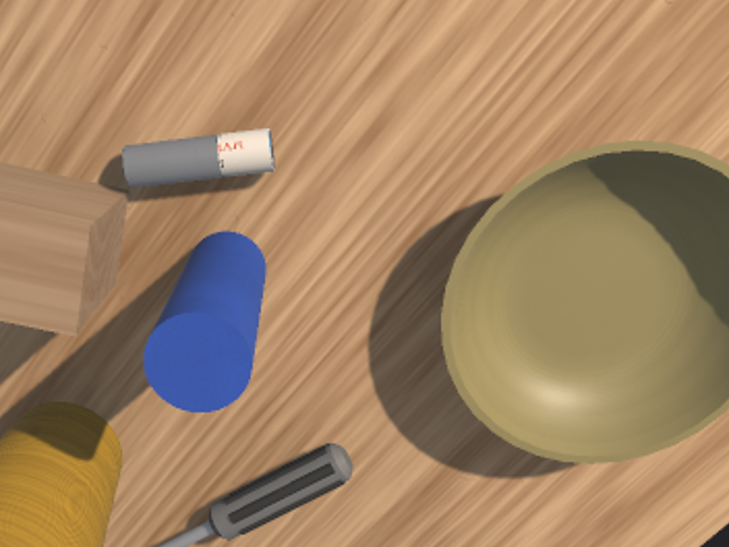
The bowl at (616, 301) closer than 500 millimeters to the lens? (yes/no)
yes

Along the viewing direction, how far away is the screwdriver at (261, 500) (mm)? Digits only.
292

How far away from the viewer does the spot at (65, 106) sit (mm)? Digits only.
261

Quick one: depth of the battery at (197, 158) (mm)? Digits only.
256

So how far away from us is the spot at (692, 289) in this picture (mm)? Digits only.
292

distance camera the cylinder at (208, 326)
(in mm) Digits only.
195

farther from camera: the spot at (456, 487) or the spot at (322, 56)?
spot at (456, 487)

